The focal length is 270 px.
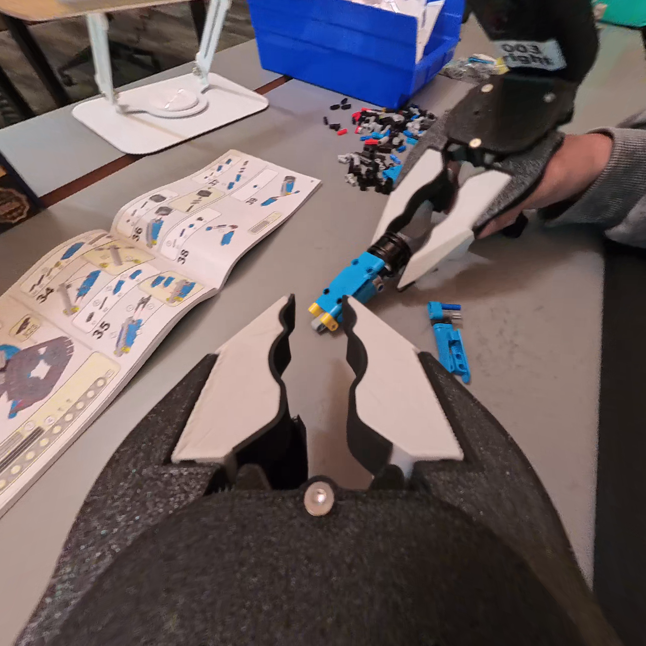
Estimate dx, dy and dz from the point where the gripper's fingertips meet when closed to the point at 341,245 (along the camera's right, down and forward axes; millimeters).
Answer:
(18, -62, 113)

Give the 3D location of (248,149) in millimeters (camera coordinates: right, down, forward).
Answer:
(-95, -220, 344)

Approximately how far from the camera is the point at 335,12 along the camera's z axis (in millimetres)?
369

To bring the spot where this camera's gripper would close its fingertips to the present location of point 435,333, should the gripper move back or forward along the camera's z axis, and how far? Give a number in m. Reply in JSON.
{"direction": "forward", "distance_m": 0.062}

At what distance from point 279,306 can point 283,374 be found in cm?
8.7

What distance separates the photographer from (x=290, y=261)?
25.0 centimetres

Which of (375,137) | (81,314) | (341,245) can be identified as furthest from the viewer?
(375,137)

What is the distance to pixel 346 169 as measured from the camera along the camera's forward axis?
33.5 cm

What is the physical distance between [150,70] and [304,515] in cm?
286.3

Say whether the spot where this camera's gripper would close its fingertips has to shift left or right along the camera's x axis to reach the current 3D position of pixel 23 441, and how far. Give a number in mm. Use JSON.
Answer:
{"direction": "left", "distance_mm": 177}

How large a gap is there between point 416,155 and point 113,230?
0.906 feet

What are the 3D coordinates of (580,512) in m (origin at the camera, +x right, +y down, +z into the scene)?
(0.153, 0.113, 0.161)

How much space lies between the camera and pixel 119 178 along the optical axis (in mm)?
297

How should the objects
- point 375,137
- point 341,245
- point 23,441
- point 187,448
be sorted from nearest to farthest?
point 187,448, point 23,441, point 341,245, point 375,137

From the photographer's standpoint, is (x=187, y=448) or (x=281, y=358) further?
(x=281, y=358)

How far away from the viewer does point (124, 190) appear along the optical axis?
288mm

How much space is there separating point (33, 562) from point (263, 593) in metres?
0.18

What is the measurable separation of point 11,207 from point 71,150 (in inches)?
4.98

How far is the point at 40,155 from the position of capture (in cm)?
30.9

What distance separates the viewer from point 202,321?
212mm

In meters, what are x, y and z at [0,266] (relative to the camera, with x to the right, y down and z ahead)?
(-0.269, -0.047, 0.226)

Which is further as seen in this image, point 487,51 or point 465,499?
point 487,51

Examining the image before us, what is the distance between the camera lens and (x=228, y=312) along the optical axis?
21.8cm

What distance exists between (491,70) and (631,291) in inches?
20.93

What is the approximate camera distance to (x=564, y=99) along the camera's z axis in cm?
16.9

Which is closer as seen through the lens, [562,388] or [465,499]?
[465,499]

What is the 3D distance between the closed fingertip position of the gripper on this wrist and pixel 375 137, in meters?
0.33
